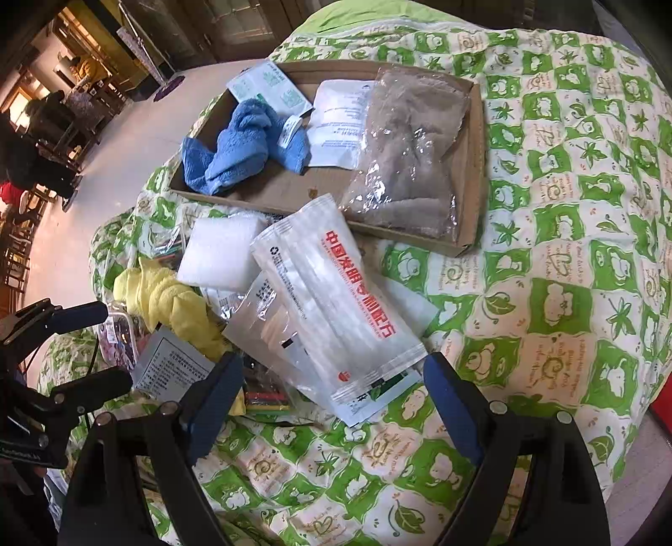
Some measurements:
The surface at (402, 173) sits 0.190 metres from the camera.
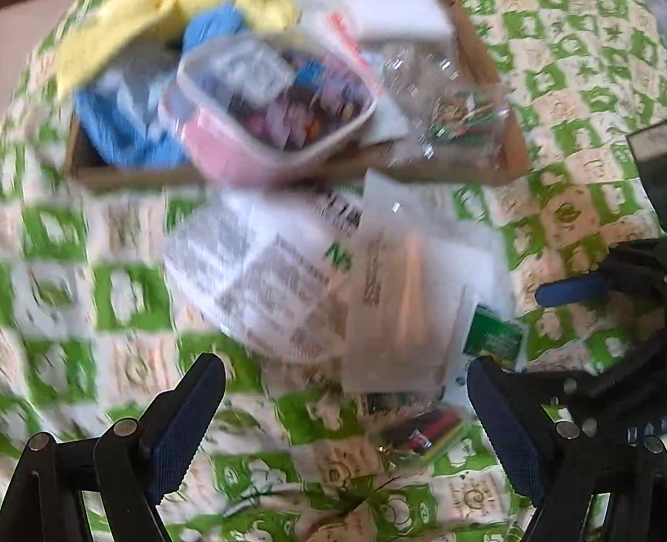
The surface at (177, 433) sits 0.073 metres from the camera.
